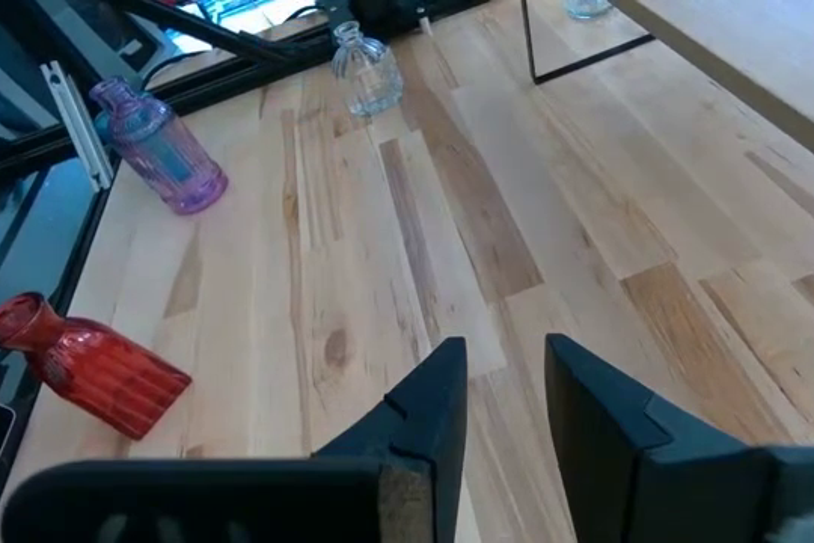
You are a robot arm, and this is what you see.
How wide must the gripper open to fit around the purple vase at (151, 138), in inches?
2.4
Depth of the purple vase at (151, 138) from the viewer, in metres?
0.441
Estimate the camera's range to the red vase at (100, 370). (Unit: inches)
12.1
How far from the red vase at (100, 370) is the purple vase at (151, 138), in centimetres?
23.3
